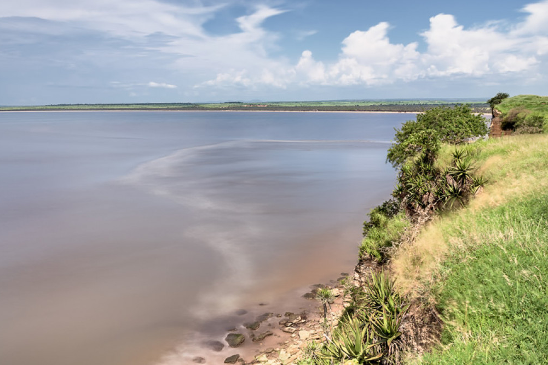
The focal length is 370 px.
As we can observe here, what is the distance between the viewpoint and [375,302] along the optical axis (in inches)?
380

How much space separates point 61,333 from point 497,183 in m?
16.8

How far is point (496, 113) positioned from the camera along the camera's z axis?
4482 centimetres

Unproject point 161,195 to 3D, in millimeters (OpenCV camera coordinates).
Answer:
(-10039, 1155, 32699)

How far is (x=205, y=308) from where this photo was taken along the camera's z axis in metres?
15.1

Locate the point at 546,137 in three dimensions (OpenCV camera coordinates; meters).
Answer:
(12.48, -2.09, 18.02)

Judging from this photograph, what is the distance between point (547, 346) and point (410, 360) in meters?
2.15

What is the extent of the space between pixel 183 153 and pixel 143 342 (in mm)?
48488

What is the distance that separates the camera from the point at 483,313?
287 inches

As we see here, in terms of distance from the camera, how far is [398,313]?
29.5ft

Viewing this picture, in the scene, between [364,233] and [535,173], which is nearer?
[535,173]

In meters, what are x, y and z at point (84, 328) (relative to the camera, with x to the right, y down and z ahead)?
(-7.07, 5.44, 13.58)

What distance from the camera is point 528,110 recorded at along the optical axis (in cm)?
3619

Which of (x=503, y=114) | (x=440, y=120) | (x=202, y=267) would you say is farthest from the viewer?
(x=503, y=114)

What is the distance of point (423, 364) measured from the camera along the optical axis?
6.78 m

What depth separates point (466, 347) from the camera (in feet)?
21.2

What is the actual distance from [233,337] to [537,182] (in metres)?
11.3

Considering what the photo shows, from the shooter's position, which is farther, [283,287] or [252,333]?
[283,287]

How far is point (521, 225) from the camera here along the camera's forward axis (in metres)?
9.70

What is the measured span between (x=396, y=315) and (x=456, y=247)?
2.44 m

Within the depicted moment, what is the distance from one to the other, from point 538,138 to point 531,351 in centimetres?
1566

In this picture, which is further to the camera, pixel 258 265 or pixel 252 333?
pixel 258 265

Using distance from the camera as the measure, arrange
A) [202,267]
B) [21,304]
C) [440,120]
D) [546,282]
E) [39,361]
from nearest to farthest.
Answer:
[546,282] → [39,361] → [21,304] → [202,267] → [440,120]
